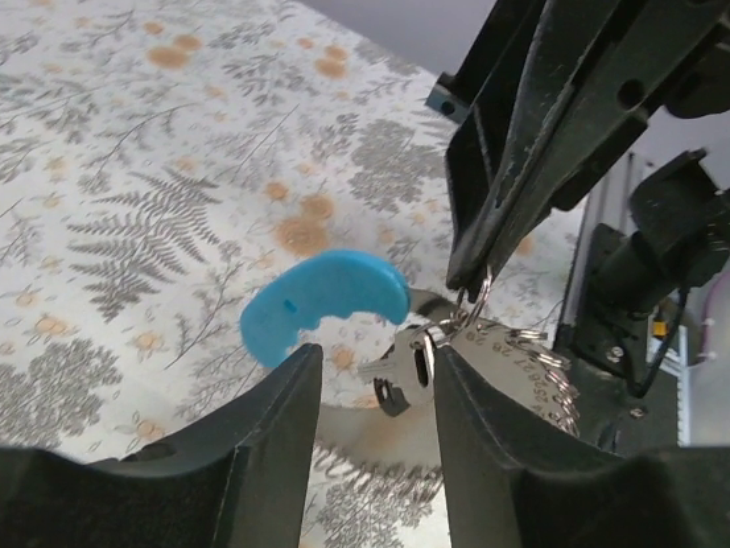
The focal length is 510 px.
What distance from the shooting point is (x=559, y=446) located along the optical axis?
74 mm

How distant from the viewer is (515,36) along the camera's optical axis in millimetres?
181

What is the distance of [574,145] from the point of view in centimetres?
15.9

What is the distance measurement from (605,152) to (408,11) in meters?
0.598

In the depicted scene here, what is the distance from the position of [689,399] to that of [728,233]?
0.158 metres

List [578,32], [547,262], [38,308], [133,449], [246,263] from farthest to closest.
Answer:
1. [547,262]
2. [246,263]
3. [38,308]
4. [133,449]
5. [578,32]

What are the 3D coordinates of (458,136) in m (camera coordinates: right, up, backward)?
(0.038, 0.056, -0.209)

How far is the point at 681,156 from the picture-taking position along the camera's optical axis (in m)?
0.401

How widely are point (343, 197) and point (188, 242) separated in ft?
0.495

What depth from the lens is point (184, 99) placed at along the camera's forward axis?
509mm

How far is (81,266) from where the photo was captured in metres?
0.364

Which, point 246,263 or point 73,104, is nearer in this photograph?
point 246,263

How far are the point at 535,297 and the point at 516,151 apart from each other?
1.114ft

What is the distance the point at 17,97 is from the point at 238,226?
222 mm

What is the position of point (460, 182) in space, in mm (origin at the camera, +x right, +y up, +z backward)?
(37, 35, -199)

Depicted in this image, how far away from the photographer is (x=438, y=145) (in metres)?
0.585

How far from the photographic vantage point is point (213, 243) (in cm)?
40.8

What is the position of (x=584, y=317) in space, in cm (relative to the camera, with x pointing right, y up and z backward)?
(20.1, -4.0, -46.1)

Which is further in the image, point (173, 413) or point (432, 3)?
point (432, 3)

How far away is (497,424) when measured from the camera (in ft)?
0.282

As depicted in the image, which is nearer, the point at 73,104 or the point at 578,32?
the point at 578,32

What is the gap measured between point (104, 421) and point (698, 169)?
45.6 centimetres

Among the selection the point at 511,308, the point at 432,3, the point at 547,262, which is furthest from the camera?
the point at 432,3
